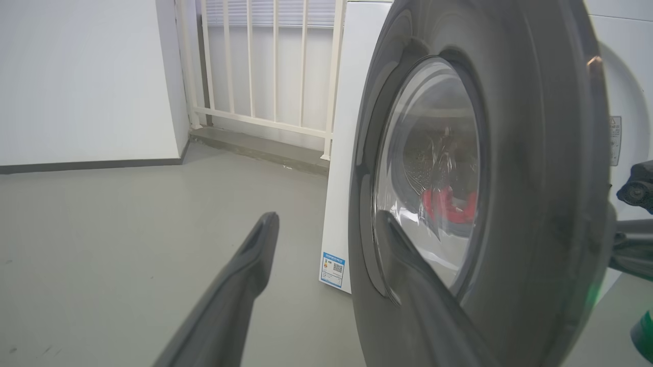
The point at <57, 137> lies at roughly 50 in from the camera.
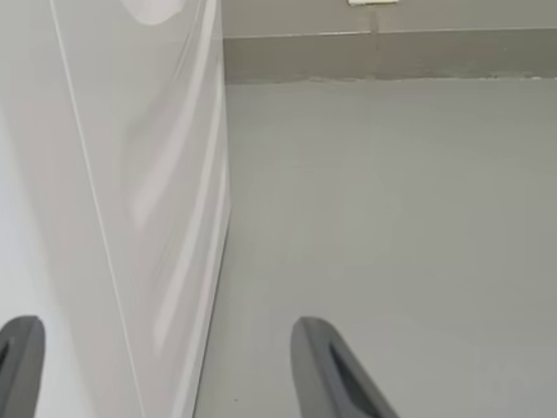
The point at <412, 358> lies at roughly 22 in from the camera.
